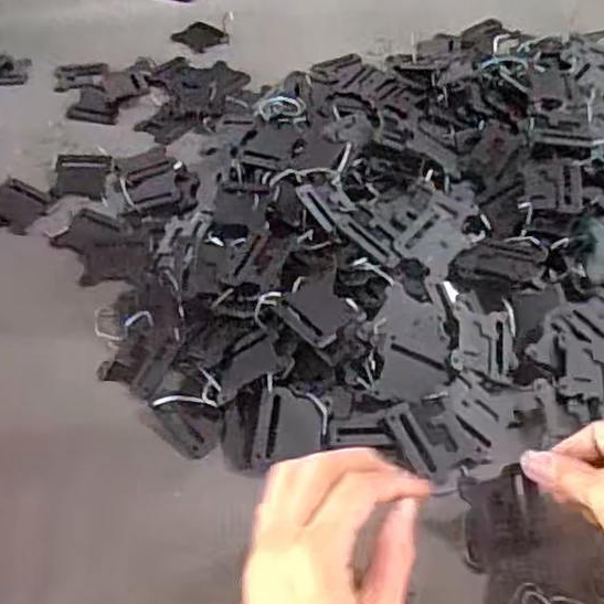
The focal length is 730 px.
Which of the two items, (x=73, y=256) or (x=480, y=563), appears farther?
(x=73, y=256)

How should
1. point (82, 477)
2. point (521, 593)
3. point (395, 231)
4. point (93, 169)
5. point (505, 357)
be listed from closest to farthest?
point (521, 593), point (82, 477), point (505, 357), point (395, 231), point (93, 169)

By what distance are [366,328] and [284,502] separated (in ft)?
0.525

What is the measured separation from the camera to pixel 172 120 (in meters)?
0.683

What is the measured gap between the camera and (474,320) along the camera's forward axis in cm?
49.4

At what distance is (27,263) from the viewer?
557 millimetres

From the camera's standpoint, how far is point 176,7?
0.842 m

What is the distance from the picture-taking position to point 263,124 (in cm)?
63.4

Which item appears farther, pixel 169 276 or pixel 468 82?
pixel 468 82

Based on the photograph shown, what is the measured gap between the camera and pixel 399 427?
448 mm

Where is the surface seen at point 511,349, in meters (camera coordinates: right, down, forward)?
(0.138, 0.031, 0.489)

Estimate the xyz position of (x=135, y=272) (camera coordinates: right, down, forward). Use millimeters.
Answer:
(-124, -22, 542)

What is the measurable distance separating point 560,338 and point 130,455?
28.5 cm

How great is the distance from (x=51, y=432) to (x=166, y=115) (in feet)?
1.139

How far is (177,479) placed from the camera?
43.2 centimetres

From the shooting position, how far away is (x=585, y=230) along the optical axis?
54.0 centimetres

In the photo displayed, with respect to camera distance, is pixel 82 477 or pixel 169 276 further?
pixel 169 276

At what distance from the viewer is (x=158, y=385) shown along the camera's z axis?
47.1 centimetres

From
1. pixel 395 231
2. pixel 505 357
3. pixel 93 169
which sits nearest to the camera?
pixel 505 357

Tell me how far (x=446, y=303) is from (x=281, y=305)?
113 millimetres

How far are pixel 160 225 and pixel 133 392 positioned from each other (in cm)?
15.6

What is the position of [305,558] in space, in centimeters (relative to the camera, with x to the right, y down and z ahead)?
(0.1, 10.7, 30.5)

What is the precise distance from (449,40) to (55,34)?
1.400 feet
